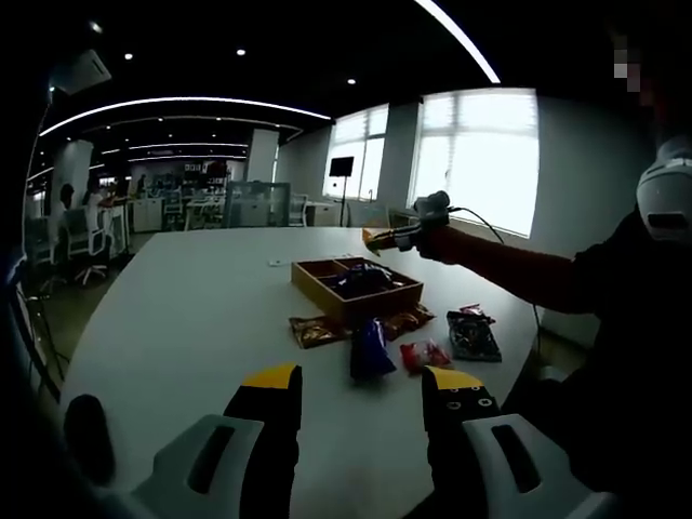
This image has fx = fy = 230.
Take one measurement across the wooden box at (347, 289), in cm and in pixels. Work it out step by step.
Physical span ≈ 24.6 cm
Edge pixels: (301, 289), (422, 289)
Apparent span = 422 - 301 = 121 px
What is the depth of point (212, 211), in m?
3.14
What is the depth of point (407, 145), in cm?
290.1
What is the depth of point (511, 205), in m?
1.97
